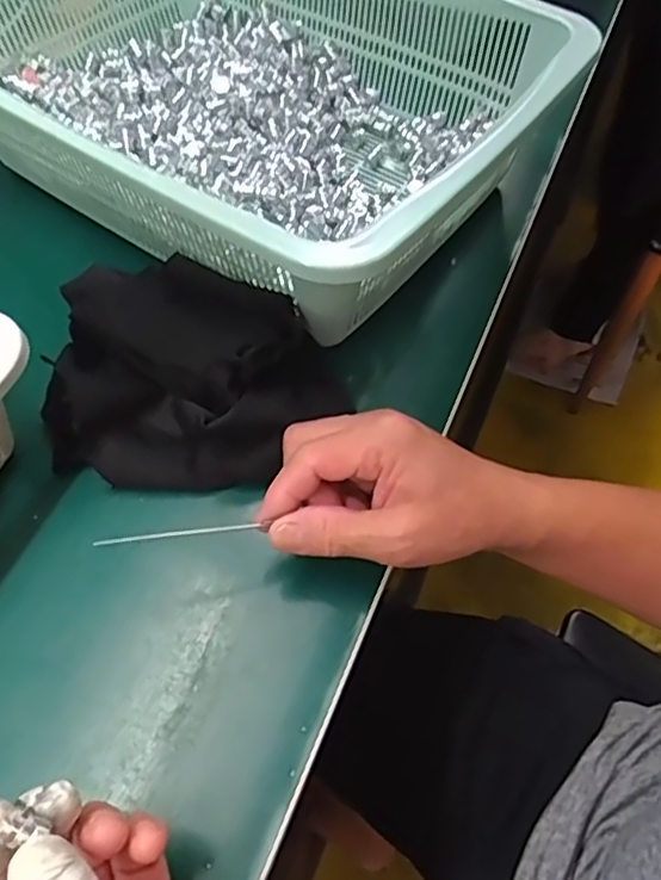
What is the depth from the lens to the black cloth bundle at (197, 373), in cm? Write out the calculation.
Edges: (42, 407), (352, 407)
Actual size across the view ≈ 18.6 cm
Apparent size = 352 − 42 = 310 px
Focal length ≈ 680 px
Depth = focal length × actual size / apparent size = 680 × 18.6 / 310 = 40.8 cm
